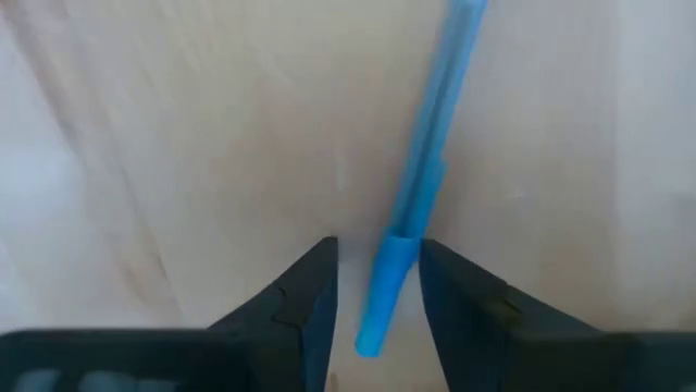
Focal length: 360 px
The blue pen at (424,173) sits 29 mm from the gripper's fingertips.
